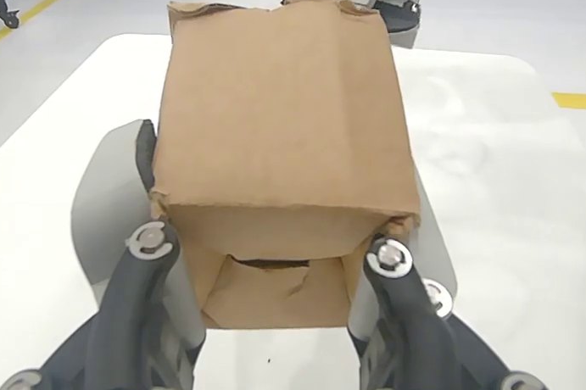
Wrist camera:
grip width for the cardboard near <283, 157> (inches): 3
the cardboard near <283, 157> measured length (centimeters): 10
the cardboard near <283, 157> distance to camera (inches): 4
